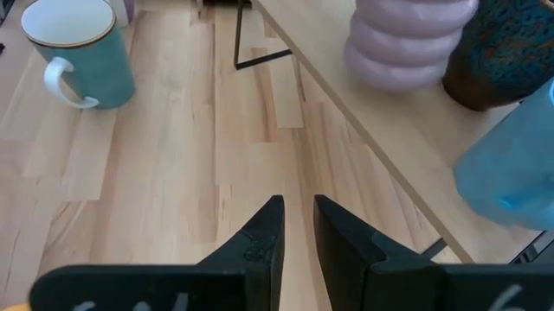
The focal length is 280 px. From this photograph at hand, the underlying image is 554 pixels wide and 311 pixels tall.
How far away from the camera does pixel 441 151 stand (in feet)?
0.871

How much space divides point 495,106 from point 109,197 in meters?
0.441

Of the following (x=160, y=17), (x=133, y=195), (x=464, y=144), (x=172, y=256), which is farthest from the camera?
(x=160, y=17)

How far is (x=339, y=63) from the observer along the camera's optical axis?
303mm

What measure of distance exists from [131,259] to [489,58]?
16.04 inches

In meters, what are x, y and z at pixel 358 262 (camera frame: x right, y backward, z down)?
(0.019, -0.063, 0.024)

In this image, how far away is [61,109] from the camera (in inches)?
15.34

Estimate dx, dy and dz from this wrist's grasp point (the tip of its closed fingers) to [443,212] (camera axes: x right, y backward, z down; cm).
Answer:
(13.2, -12.6, 2.9)

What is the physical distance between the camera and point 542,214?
19.5 cm

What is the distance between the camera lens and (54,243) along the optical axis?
308mm

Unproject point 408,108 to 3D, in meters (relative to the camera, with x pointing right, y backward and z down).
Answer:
(0.137, -0.286, -0.050)

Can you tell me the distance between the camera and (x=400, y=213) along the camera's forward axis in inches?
15.39

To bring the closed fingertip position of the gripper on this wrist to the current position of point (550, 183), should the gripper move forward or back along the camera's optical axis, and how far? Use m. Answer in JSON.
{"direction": "forward", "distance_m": 0.068}

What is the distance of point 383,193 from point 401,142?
15.9 centimetres

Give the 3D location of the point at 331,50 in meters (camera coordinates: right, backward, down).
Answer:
(0.064, -0.311, -0.119)

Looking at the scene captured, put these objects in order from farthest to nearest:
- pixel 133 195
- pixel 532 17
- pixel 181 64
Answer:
pixel 181 64 → pixel 133 195 → pixel 532 17

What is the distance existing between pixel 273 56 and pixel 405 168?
0.337 metres

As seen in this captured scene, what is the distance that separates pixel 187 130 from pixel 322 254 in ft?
1.150

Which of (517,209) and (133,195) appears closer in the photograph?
(517,209)

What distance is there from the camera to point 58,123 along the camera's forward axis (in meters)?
0.378

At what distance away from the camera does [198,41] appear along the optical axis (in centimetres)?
49.4

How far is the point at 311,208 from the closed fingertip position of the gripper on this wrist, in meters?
0.273

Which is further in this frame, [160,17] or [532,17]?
[160,17]

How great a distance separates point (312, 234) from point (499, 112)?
25.1cm

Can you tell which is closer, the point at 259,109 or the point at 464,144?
the point at 464,144

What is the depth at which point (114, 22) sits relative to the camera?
32.5cm

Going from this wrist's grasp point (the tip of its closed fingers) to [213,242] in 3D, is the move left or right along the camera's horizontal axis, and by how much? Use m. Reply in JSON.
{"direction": "left", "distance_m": 0.083}
